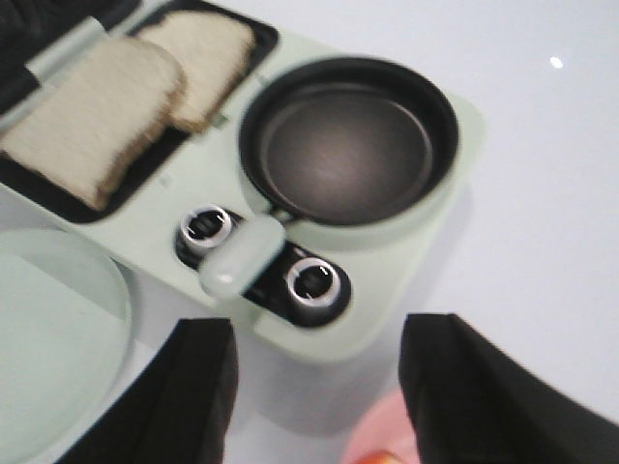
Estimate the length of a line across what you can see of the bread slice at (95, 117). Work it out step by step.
Real size ≈ 13.1 cm
Edges: (48, 179), (151, 44)
Apparent size = √((151 − 48)² + (179 − 44)²) = 170 px
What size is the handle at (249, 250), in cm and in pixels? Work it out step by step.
Real size ≈ 6.3 cm
Edges: (207, 293), (278, 222)
Apparent size = √((278 − 207)² + (293 − 222)²) = 100 px
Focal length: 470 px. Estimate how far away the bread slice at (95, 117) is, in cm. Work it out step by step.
Distance = focal length × real size / apparent size = 470 × 13.1 / 170 = 36.2 cm
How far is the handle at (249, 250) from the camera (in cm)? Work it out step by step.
Distance = focal length × real size / apparent size = 470 × 6.3 / 100 = 29.6 cm
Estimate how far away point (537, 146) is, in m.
0.443
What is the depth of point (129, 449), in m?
0.079
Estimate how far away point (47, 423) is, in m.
0.326
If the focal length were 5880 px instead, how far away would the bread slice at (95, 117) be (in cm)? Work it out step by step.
Distance = focal length × real size / apparent size = 5880 × 13.1 / 170 = 453.1 cm
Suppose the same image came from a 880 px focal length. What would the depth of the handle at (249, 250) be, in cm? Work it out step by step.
Distance = focal length × real size / apparent size = 880 × 6.3 / 100 = 55.4 cm
